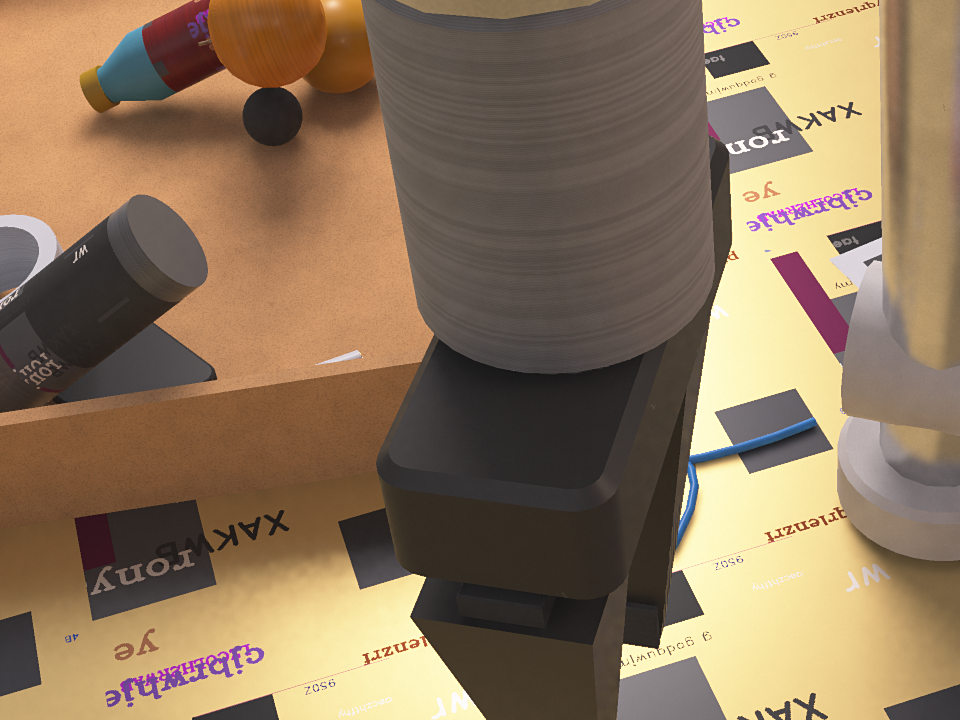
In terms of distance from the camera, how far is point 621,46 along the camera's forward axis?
29.7cm

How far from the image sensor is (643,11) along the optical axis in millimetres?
296

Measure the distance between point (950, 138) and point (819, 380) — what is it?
304 millimetres

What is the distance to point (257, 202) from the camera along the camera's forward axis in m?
1.220

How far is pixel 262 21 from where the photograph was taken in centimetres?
116.9

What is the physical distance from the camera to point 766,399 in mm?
1038

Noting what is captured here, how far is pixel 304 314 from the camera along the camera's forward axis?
1.132 m

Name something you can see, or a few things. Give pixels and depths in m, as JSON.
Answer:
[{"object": "ball", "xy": [272, 116], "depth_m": 1.236}]

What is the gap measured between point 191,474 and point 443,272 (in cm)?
70.6

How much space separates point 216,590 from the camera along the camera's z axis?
0.981 meters

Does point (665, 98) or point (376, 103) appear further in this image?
point (376, 103)

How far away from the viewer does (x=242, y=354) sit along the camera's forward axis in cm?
111.1

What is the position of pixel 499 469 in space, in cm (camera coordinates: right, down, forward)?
(0.3, 1.9, 32.5)

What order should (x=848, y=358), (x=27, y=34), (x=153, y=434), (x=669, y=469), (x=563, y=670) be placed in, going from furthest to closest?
(x=27, y=34), (x=153, y=434), (x=848, y=358), (x=669, y=469), (x=563, y=670)

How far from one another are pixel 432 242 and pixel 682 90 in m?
0.051

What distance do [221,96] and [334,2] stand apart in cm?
11.4

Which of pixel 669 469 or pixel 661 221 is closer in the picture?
pixel 661 221

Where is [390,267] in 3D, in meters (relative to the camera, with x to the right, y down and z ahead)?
(-0.055, -0.057, 1.155)
